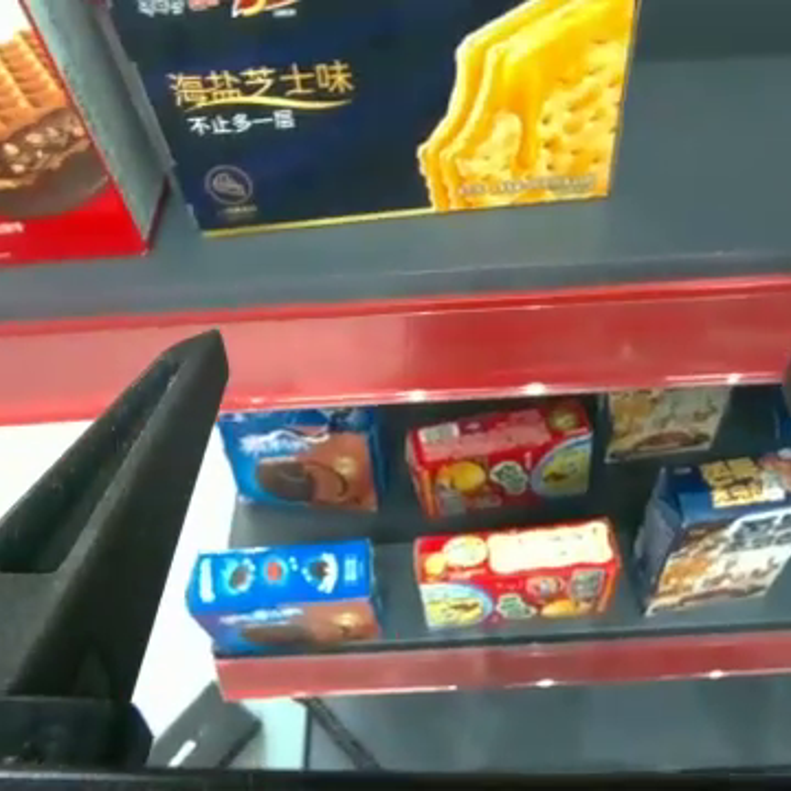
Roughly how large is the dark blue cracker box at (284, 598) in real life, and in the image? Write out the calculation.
True span ≈ 13.2 cm
Edges: (190, 606), (374, 592)
Span in the image = √((374 - 190)² + (606 - 592)²) = 185 px
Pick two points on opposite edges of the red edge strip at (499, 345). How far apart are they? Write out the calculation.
True span ≈ 3.6 cm
Edges: (497, 295), (502, 394)
Span in the image = √((502 - 497)² + (394 - 295)²) = 99 px
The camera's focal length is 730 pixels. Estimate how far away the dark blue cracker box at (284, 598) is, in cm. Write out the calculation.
Depth = focal length × true span / span in the image = 730 × 13.2 / 185 = 52.1 cm
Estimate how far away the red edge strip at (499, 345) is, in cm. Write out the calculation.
Depth = focal length × true span / span in the image = 730 × 3.6 / 99 = 26.5 cm
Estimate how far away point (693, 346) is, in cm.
26.1
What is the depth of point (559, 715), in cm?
93.8
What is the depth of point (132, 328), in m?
0.251
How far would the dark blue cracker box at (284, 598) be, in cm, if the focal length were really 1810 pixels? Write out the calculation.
Depth = focal length × true span / span in the image = 1810 × 13.2 / 185 = 129.1 cm
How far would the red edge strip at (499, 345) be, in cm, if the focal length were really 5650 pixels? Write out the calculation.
Depth = focal length × true span / span in the image = 5650 × 3.6 / 99 = 205.5 cm
